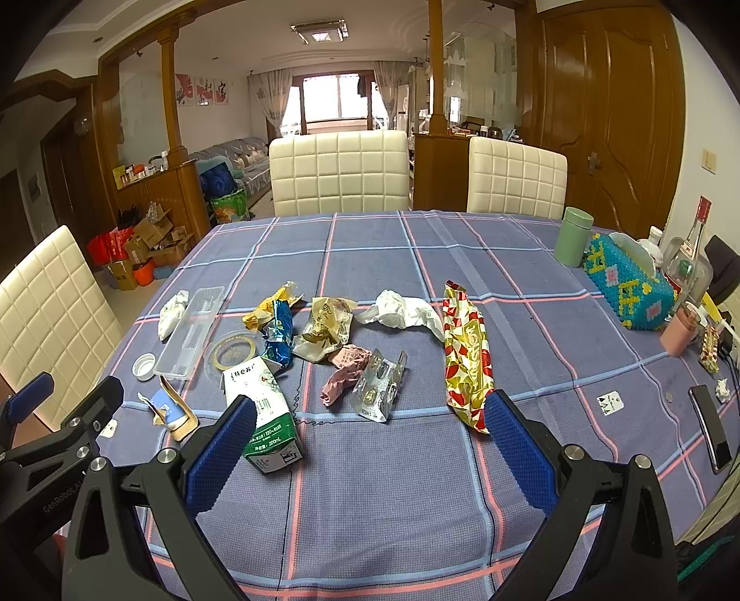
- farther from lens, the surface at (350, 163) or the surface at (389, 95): surface at (389, 95)
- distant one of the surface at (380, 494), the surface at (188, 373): surface at (188, 373)
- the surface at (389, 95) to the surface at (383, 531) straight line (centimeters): 623.9
